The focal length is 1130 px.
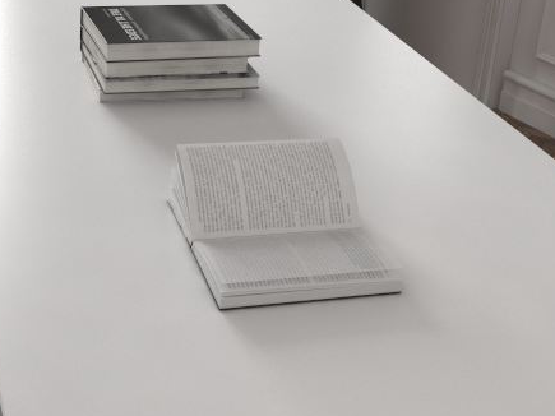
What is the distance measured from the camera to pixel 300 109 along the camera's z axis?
1863 millimetres

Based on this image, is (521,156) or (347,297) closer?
(347,297)

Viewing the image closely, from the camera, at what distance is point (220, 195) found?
1423 millimetres

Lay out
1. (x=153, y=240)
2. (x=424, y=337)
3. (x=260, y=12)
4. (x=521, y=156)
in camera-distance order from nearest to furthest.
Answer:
(x=424, y=337), (x=153, y=240), (x=521, y=156), (x=260, y=12)

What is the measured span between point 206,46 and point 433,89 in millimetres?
438

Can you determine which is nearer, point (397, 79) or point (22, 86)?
point (22, 86)

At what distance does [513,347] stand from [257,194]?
0.38 metres

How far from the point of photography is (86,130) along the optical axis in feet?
5.60

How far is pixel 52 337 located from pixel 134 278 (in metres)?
0.15

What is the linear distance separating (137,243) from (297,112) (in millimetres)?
519

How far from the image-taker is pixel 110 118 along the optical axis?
5.77ft

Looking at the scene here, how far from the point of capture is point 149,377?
117 cm

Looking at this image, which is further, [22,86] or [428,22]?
[428,22]

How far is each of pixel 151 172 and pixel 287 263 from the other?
345mm

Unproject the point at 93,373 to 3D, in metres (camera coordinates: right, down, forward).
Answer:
(-0.19, 0.17, 1.17)

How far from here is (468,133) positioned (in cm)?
183

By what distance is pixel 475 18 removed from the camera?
4.02 meters

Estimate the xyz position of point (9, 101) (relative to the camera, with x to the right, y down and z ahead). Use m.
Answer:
(-0.42, -0.17, 1.78)

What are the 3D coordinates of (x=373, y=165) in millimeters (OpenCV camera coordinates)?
(144, -64, 1687)

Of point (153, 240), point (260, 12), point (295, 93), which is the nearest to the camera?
point (153, 240)

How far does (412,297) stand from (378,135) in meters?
0.49

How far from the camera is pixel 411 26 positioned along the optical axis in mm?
4314

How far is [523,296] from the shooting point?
1377 millimetres
